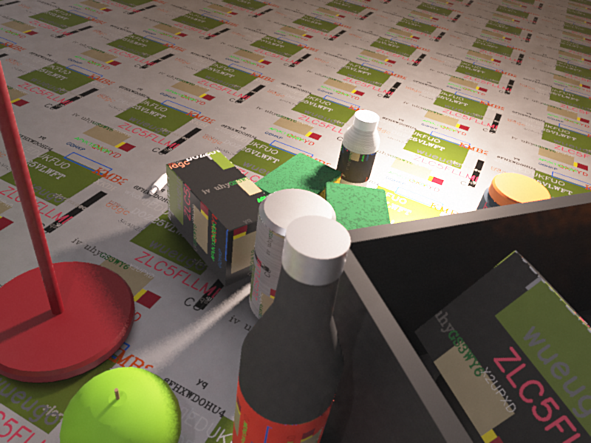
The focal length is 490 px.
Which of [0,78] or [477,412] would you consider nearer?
[0,78]

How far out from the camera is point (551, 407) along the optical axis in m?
0.292

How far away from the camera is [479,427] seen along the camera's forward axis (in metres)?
0.314

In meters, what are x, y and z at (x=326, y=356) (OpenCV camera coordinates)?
(0.016, 0.071, 0.260)

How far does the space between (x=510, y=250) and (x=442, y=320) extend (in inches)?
3.68

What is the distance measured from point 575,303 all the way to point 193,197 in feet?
1.351

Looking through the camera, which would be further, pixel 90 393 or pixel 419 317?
pixel 419 317

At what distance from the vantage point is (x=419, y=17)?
4.329ft

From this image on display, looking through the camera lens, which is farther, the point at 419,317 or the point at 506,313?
the point at 419,317

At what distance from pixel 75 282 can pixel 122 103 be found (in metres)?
0.385

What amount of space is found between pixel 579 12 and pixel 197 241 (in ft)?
5.336

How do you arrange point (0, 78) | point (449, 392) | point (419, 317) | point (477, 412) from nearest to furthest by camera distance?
point (0, 78) < point (477, 412) < point (449, 392) < point (419, 317)

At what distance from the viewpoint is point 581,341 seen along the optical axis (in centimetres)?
29.5

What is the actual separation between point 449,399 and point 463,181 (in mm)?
400

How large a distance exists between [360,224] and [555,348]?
0.270 metres

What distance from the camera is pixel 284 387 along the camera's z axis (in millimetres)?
260

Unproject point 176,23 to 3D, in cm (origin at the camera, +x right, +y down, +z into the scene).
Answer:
(-25.4, -42.2, 105.3)

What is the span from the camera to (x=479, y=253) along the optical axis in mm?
385

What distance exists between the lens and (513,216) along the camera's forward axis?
36.9 cm

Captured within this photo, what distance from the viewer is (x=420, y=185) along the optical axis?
2.274 feet

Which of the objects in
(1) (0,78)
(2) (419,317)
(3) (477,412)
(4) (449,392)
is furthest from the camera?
(2) (419,317)

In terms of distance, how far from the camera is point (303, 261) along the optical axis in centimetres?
21.9

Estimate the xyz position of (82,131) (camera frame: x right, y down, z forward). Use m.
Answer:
(-0.296, -0.125, 0.687)
